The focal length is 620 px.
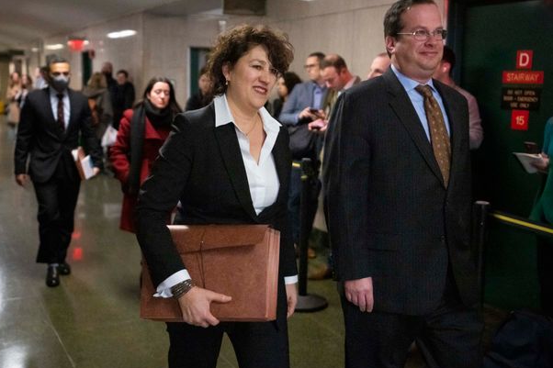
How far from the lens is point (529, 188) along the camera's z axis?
4.60m

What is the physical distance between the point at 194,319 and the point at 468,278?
110cm

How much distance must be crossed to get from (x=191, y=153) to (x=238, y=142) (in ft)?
0.55

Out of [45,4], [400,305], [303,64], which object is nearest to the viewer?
[400,305]

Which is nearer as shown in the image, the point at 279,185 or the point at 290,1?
the point at 279,185

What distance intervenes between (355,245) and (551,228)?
107cm

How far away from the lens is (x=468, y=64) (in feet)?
16.4

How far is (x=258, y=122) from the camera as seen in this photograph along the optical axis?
2.25m

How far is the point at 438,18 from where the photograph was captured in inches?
93.7

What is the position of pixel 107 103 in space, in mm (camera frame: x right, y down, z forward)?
(-3026, -1443, 11049)

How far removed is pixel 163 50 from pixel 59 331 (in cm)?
883

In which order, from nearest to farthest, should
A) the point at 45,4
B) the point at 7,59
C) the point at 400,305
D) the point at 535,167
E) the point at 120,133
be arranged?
the point at 400,305, the point at 535,167, the point at 120,133, the point at 45,4, the point at 7,59

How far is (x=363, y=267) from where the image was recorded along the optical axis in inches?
91.3

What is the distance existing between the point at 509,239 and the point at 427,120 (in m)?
2.77

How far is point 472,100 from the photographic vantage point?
4636 millimetres

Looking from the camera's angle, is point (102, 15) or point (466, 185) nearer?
point (466, 185)

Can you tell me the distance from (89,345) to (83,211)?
4.24 meters

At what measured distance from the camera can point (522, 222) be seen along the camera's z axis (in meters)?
2.97

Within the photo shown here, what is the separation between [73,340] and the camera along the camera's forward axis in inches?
154

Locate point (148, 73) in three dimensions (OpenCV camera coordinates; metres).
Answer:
(-2.48, -2.13, 11.99)

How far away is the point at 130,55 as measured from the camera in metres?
12.6

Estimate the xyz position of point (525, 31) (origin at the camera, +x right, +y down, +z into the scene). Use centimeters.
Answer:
(178, -109, 450)

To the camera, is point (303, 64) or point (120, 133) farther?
point (303, 64)
